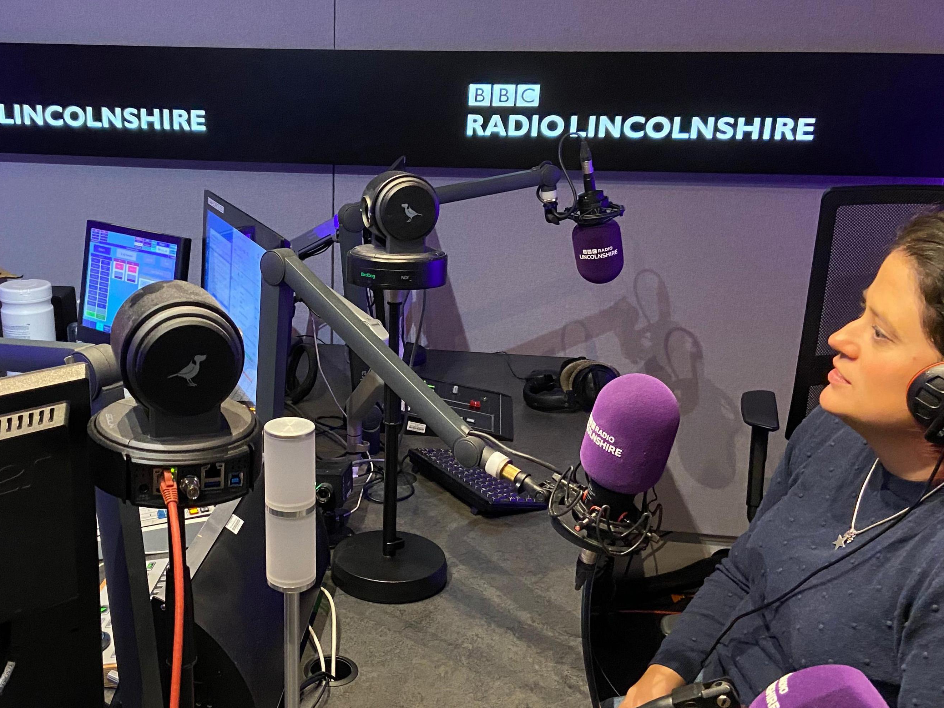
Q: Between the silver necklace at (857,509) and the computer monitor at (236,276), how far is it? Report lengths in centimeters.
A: 94.4 cm
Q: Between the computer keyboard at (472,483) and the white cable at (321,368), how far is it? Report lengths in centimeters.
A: 52.8 cm
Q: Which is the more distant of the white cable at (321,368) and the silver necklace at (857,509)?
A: the white cable
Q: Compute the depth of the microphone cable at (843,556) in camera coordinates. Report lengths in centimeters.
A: 138.7 cm
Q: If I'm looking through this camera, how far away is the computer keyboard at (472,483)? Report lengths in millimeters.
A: 1879 mm
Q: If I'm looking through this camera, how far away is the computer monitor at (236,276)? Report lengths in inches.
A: 77.2 in
